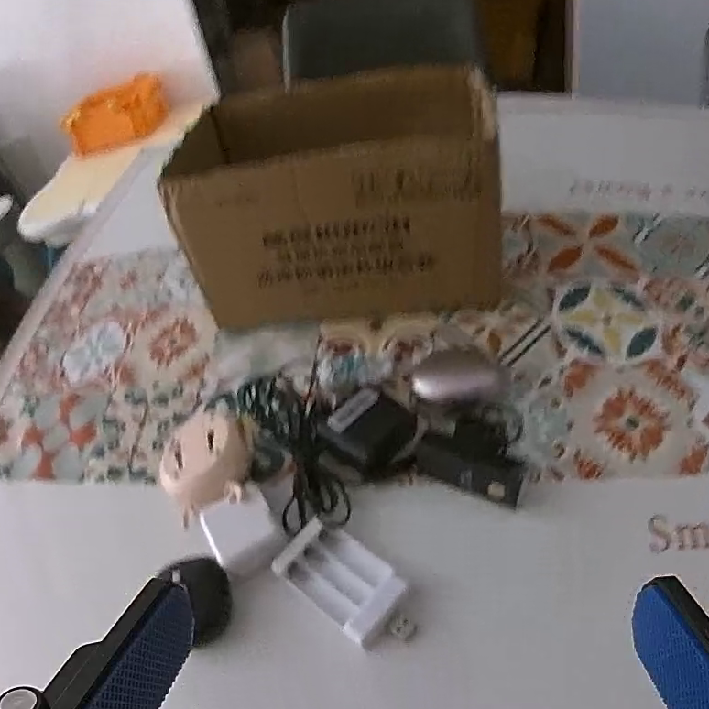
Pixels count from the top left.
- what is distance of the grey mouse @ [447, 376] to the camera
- The depth is 37cm.
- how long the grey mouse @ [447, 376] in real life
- Probably 6cm.
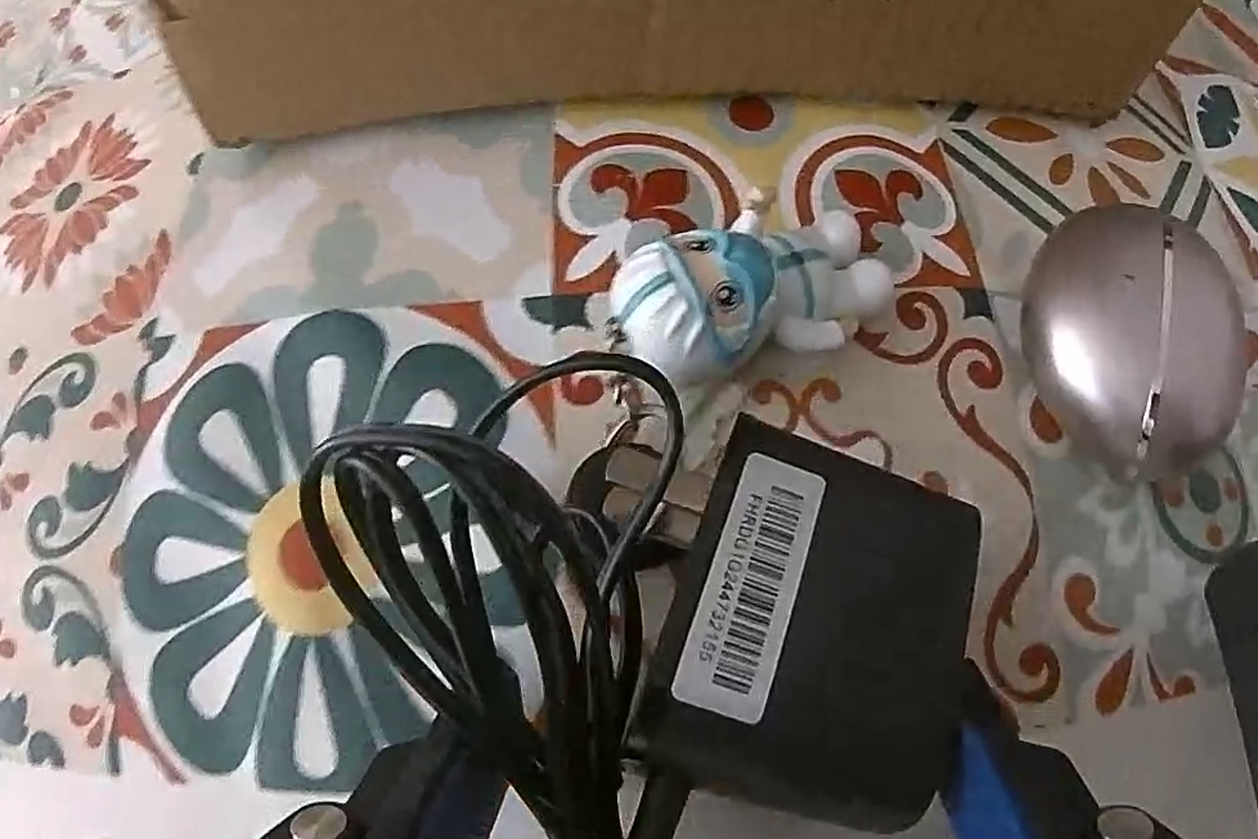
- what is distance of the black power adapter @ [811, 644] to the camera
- The depth is 10cm.
